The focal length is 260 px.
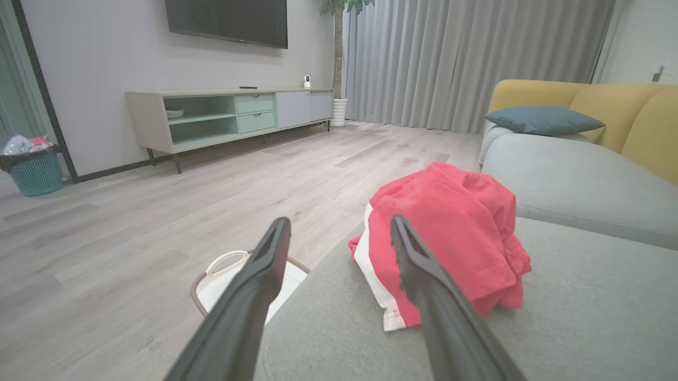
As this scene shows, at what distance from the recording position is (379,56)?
369.6 cm

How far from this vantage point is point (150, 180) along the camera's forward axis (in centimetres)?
158.6

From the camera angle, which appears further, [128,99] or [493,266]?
[128,99]

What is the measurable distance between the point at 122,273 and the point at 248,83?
2157mm

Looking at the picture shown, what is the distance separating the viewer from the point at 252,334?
6.6 cm

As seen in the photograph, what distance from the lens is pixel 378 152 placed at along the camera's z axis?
2384mm

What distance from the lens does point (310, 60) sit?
124.99 inches

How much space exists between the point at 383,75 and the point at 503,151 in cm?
312.1

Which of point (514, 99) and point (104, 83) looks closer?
point (104, 83)

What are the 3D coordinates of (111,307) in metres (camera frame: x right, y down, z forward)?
(-0.648, 0.301, 0.706)

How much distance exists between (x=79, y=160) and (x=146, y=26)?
0.965m

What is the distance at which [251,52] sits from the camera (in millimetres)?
2408

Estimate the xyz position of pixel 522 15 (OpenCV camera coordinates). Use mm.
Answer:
(2090, -2141, 2821)

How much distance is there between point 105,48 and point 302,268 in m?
1.890

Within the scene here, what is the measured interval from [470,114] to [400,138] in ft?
4.042

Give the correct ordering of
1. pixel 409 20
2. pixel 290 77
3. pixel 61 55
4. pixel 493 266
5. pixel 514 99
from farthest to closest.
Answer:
pixel 409 20, pixel 290 77, pixel 514 99, pixel 61 55, pixel 493 266

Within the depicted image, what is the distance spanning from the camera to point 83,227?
1.074 metres

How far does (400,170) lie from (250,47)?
6.005 feet

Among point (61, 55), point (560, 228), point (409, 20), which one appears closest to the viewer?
point (560, 228)

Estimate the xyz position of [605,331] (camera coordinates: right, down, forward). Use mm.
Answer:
(267, 131, 243)

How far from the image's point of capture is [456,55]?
3258mm

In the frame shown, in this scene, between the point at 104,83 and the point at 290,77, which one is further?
the point at 290,77

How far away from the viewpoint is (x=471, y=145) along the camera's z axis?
281.1 centimetres
